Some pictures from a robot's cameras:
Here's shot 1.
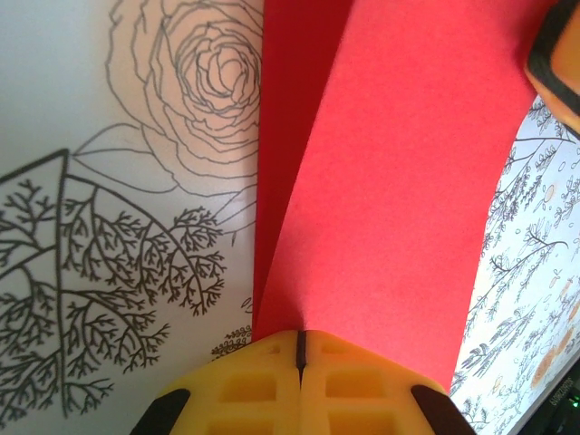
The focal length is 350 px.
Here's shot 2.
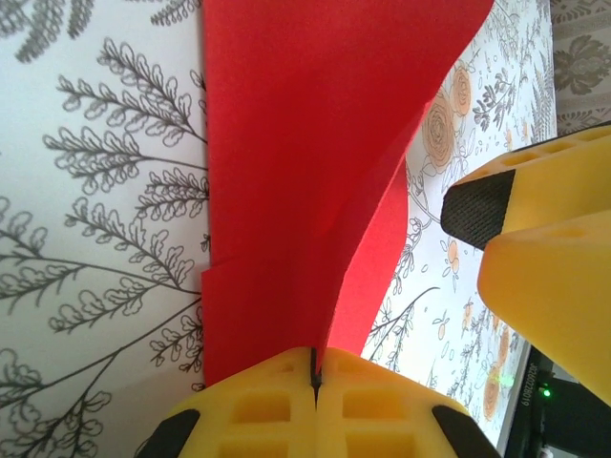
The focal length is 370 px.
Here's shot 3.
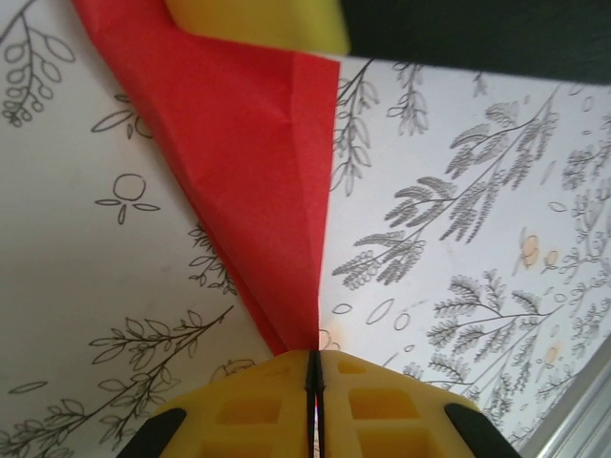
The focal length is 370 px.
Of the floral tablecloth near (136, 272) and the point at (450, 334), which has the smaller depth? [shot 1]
The floral tablecloth near (136, 272)
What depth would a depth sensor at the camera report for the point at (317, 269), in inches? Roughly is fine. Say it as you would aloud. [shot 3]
Four inches
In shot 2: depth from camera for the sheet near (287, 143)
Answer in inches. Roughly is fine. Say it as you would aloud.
Four inches
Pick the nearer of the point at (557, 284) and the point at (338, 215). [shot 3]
The point at (338, 215)
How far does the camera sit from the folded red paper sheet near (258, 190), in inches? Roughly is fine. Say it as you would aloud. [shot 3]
Three inches
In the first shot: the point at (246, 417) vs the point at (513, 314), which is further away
The point at (513, 314)
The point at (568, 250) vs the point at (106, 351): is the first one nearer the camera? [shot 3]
No
